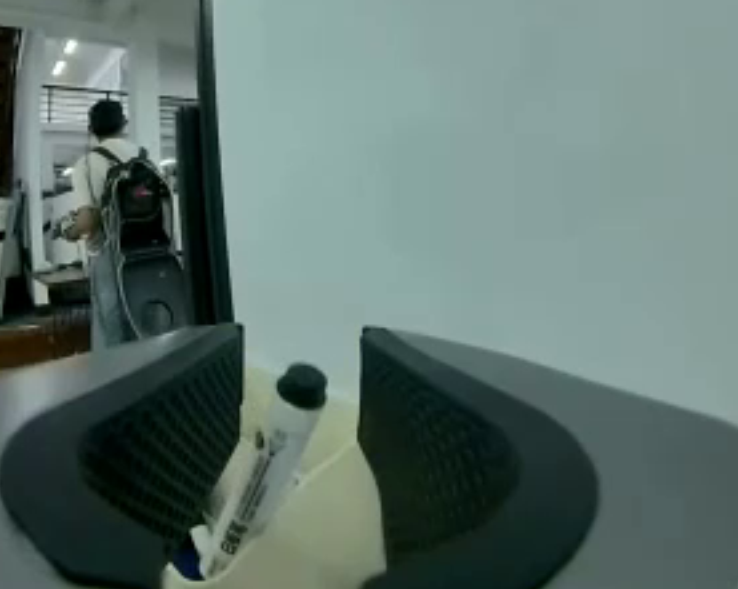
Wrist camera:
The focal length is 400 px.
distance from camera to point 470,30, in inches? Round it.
About 5 in from the camera.

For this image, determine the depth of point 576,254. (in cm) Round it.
Close to 13 cm.

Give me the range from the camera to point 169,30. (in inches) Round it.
Roughly 100 in.

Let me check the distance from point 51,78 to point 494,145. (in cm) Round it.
Just about 359 cm.

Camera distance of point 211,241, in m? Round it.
That's 0.25 m.

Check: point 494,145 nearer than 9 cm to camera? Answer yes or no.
No.

